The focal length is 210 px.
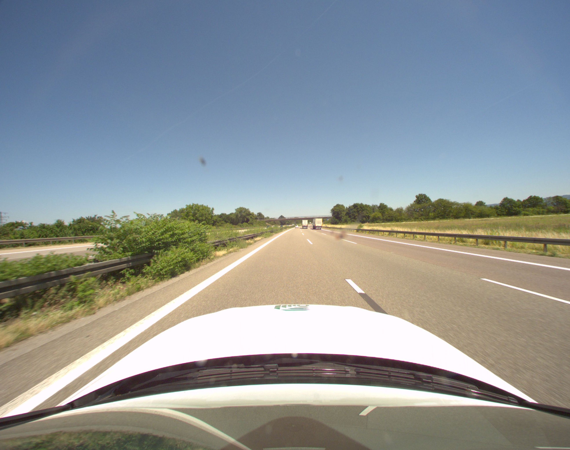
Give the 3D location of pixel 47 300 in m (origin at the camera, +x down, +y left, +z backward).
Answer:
(1.49, 4.77, -4.21)

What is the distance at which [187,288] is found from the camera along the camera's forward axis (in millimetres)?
5279

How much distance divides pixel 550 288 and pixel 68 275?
10.9 m

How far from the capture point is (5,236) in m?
19.5

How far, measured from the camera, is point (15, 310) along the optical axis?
3.80 m

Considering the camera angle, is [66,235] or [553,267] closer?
[553,267]

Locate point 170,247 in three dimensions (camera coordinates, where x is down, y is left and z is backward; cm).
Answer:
(84, 436, -784)

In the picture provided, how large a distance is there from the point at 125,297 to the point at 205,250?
4.87m

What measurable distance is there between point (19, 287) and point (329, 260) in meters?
8.57

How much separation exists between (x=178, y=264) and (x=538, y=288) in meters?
9.55

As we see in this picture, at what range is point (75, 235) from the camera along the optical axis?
25633 millimetres

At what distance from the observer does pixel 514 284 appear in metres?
5.32

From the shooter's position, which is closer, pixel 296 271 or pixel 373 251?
pixel 296 271

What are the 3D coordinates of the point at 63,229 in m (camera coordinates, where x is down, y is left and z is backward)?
(0.59, 25.58, -24.23)

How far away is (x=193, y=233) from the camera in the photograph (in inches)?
375

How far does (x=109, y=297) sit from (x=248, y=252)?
319 inches

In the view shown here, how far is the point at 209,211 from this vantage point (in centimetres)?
6254

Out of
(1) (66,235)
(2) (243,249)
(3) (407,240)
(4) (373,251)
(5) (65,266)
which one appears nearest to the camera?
(5) (65,266)

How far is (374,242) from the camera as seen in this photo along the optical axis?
1890cm

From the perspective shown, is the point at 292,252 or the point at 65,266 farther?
the point at 292,252

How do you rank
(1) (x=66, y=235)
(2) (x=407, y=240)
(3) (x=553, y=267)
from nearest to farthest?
(3) (x=553, y=267), (2) (x=407, y=240), (1) (x=66, y=235)

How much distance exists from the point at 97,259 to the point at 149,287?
1449mm

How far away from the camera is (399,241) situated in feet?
63.4
